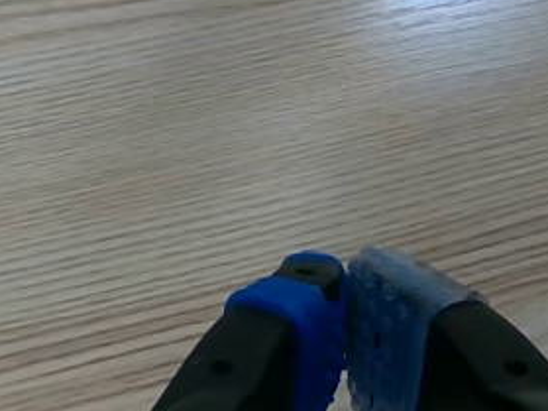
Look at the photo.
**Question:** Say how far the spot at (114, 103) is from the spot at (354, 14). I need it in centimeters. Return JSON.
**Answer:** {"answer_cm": 6.2}

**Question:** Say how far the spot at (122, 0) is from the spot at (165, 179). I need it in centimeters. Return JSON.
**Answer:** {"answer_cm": 4.6}

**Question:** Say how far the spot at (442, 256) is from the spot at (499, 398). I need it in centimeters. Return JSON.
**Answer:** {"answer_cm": 8.1}

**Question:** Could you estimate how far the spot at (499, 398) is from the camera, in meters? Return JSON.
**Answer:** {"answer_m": 0.099}

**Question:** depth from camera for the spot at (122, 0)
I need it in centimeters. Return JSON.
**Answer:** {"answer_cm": 18.8}

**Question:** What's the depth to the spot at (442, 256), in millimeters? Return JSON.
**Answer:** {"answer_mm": 178}

